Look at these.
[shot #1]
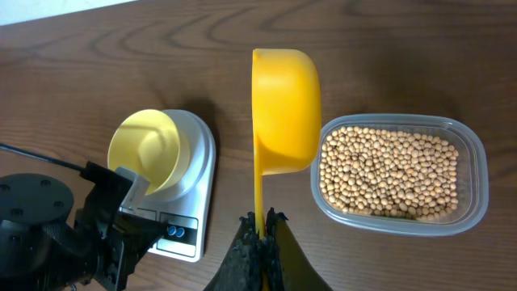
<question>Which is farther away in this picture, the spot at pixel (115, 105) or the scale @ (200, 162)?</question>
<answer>That's the spot at pixel (115, 105).</answer>
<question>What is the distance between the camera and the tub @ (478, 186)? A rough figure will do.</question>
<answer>The depth is 24 centimetres.</answer>
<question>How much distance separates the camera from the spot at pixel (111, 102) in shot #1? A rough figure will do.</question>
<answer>The spot at pixel (111, 102) in shot #1 sits about 51 centimetres away.</answer>
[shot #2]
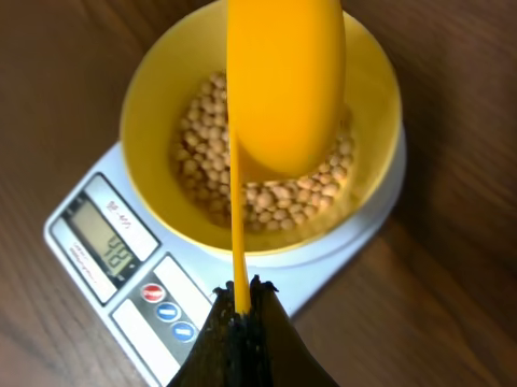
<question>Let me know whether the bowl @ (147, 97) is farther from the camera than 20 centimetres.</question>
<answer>No.</answer>
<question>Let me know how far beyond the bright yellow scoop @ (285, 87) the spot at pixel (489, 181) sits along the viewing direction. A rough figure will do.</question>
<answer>The spot at pixel (489, 181) is farther by 12 centimetres.</answer>
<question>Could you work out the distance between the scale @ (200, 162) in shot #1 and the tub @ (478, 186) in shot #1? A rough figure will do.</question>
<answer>Approximately 32 centimetres.</answer>
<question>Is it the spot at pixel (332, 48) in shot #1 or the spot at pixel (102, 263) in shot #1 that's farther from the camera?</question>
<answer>The spot at pixel (332, 48) in shot #1 is deeper.</answer>
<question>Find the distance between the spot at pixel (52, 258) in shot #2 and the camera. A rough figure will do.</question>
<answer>Close to 24 centimetres.</answer>
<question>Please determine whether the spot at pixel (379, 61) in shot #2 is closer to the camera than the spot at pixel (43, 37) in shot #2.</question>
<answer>Yes.</answer>
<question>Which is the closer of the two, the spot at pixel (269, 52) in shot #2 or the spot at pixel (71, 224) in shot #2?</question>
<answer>Pretty sure it's the spot at pixel (269, 52) in shot #2.</answer>
